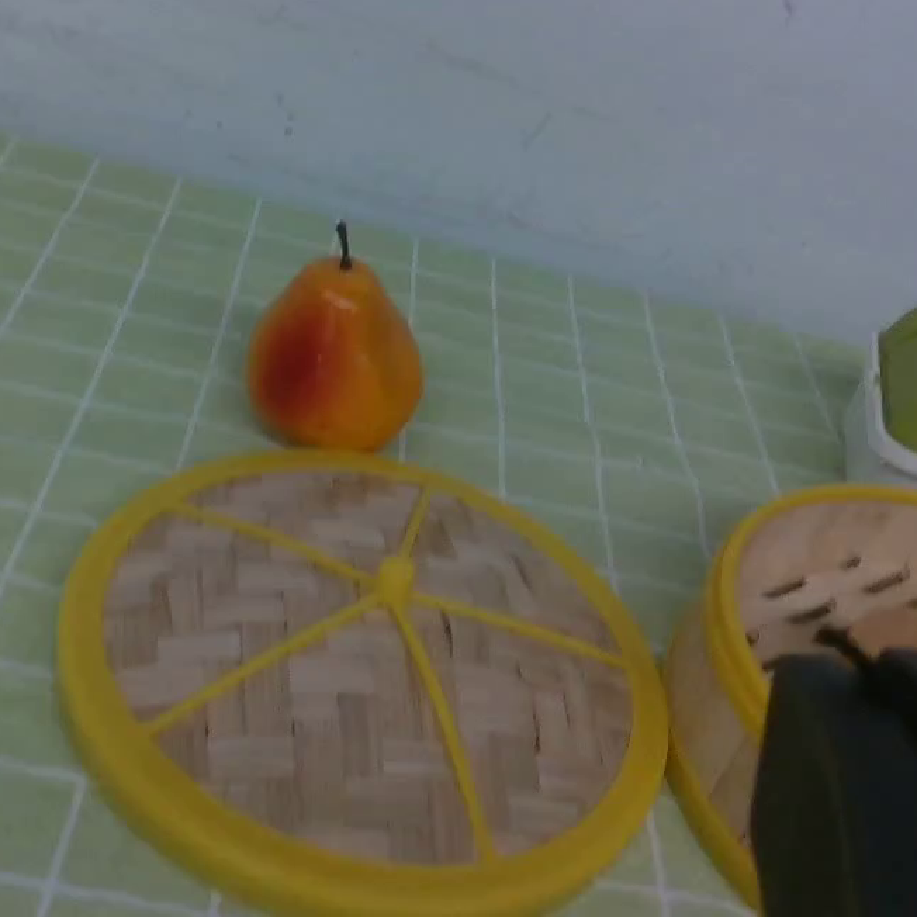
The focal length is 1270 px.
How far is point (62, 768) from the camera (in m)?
0.411
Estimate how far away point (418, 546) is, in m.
0.503
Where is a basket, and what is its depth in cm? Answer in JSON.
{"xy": [900, 560], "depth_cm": 52.5}
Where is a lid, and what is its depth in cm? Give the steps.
Pixel: (352, 665)
Opposite edges: (58, 683), (660, 683)
Apparent size = 660 - 58 = 602 px
True size ≈ 22.3 cm
Depth = focal length × true size / apparent size = 1270 × 22.3 / 602 = 47.0 cm
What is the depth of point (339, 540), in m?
0.496
